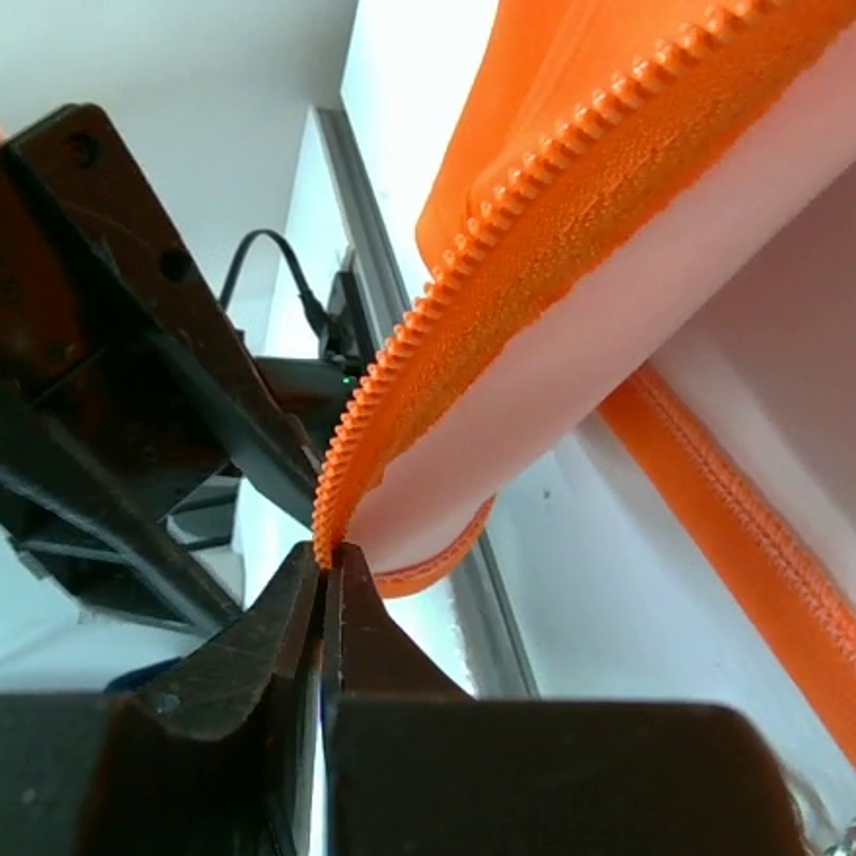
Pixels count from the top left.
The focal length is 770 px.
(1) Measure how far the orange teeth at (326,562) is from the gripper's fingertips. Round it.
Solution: Distance from the claw tips to the orange teeth at (326,562) is estimated at 0.02 m.
